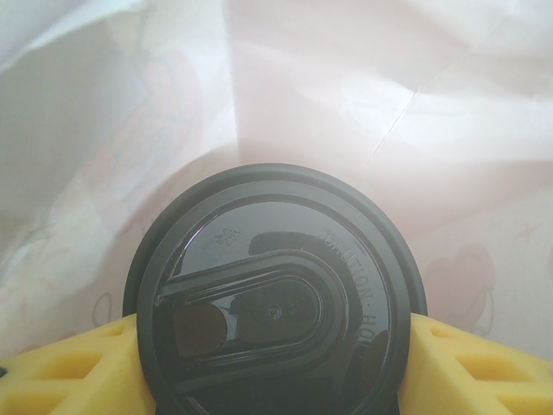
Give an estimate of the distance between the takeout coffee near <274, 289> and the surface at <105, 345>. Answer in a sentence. A straight line from the takeout coffee near <274, 289> to the surface at <105, 345> would be 4.1cm long.
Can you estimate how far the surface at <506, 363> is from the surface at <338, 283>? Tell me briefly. The surface at <338, 283> and the surface at <506, 363> are 3.8cm apart.
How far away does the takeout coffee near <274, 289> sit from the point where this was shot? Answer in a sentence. Relative to the camera, the takeout coffee near <274, 289> sits at a depth of 8.7cm.
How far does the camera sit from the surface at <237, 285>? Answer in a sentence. The camera sees the surface at <237, 285> at a depth of 8.6cm.
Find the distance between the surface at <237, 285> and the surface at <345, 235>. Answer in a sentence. The 3D distance between the surface at <237, 285> and the surface at <345, 235> comes to 3.1cm.
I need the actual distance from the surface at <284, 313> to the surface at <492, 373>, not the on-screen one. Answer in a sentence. The estimated distance from the surface at <492, 373> to the surface at <284, 313> is 4.6cm.
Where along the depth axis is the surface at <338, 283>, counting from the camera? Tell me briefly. The surface at <338, 283> lies at roughly 8.8cm from the camera.
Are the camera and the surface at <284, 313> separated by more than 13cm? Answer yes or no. No
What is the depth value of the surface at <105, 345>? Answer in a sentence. The z-distance from the camera to the surface at <105, 345> is 7.4cm.
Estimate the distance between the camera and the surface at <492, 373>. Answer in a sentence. From where the picture was taken, the surface at <492, 373> is about 6.9cm away.
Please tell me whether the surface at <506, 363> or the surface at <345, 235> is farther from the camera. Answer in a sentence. Seen from the camera, of the surface at <506, 363> and the surface at <345, 235> the further one is the surface at <345, 235>.
